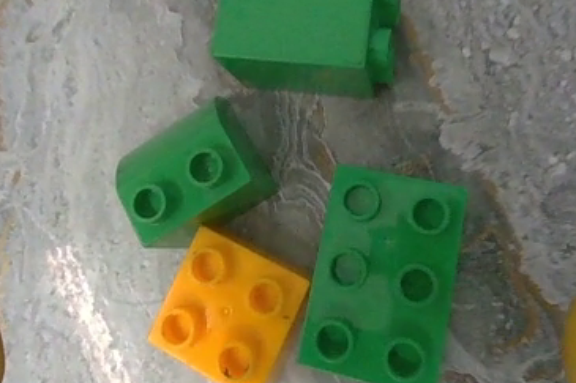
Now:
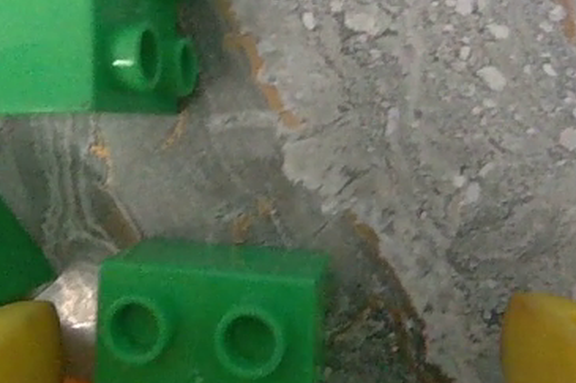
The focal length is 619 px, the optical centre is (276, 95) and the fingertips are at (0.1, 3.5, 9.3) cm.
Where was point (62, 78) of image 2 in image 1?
[346, 48]
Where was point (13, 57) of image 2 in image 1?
[318, 34]
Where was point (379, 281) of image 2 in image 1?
[494, 216]
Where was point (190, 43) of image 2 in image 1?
[394, 53]
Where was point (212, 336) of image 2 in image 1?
[406, 208]
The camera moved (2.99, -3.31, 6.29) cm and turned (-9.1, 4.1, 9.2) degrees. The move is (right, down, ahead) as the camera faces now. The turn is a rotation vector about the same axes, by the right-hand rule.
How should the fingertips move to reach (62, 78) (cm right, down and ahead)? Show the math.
Match in image 1: (346, 48)
Lens distortion: small
Corrected for the turn = (346, 48) rotated by (9.1, -4.1, -9.2) degrees = (286, -59)
Shift in x = 286 - 62 = 224 px
Pixels from centre = 286 - 276 = 10 px
Depth = (focal length · move right - pixels from centre · move ahead) / shift = (619 · 2.99 - 10 · 6.29) / 224 = (1850.81 - 62.9) / 224 = 1787.91 / 224 = 8.0 cm
Right of the camera = (x - centre x) · depth / focal length = (62 - 276) · 8.0 / 619 = -2.8 cm
Down from the camera = (y - centre y) · depth / focal length = (78 - 95) · 8.0 / 619 = -0.2 cm
From the fingertips = (right, down, depth) - fingertips = (-2.8, -0.2, 8.0) - (0.1, 3.5, 9.3) = (-2.9, -3.7, -1.3) cm
Between the fingers? no
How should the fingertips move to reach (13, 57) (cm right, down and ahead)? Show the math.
Match in image 1: (318, 34)
Lens distortion: small
Corrected for the turn = (318, 34) rotated by (9.1, -4.1, -9.2) degrees = (256, -70)
Shift in x = 256 - 13 = 243 px
Pixels from centre = 256 - 276 = -20 px
Depth = (focal length · move right - pixels from centre · move ahead) / shift = (619 · 2.99 - (-20) · 6.29) / 243 = (1850.81 - (-125.8)) / 243 = 1976.61 / 243 = 8.1 cm
Right of the camera = (x - centre x) · depth / focal length = (13 - 276) · 8.1 / 619 = -3.4 cm
Down from the camera = (y - centre y) · depth / focal length = (57 - 95) · 8.1 / 619 = -0.5 cm
From the fingertips = (right, down, depth) - fingertips = (-3.4, -0.5, 8.1) - (0.1, 3.5, 9.3) = (-3.5, -4.0, -1.2) cm
Between the fingers? no
